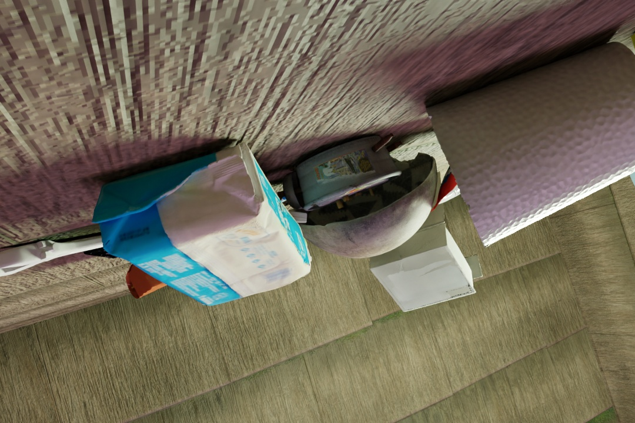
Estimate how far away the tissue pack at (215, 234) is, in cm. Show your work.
Endpoints: (104, 250), (279, 198)
True size: about 15.3 cm
Size in pixels = sqrt((279 - 104)^2 + (250 - 198)^2) = 183 px
Focal length: about 540 px
Depth = focal length * true size / size in pixels = 540 * 15.3 / 183 = 45.1 cm
